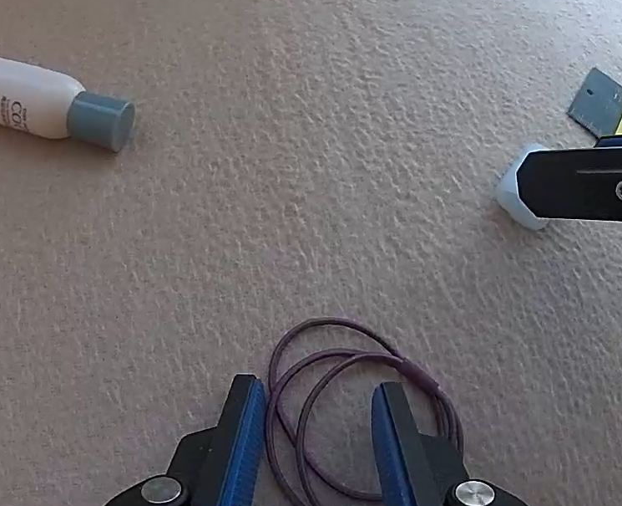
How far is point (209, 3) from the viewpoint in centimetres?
18.4

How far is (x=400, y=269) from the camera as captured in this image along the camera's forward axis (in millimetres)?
150

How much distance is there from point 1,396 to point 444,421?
12.0cm

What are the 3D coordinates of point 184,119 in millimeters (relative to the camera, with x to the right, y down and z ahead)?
(-41, -43, 159)

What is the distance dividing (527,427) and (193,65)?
16.1 cm

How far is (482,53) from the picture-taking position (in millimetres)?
200

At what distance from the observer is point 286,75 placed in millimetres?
174

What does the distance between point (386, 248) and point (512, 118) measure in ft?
0.275

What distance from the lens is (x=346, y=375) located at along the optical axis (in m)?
0.134

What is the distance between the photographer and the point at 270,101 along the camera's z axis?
16.8cm

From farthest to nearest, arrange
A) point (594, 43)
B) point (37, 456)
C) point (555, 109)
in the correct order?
point (594, 43) > point (555, 109) > point (37, 456)

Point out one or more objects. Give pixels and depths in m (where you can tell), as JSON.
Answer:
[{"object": "tube", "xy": [510, 202]}, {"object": "bottle", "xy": [33, 103], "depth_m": 0.134}]

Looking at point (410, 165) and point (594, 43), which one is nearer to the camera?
point (410, 165)

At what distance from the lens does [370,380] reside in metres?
0.135

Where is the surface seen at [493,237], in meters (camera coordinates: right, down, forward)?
(0.060, -0.005, 0.161)

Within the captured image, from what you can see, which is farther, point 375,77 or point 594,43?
point 594,43

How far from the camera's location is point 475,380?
140 millimetres

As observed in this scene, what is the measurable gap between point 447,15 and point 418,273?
129 millimetres
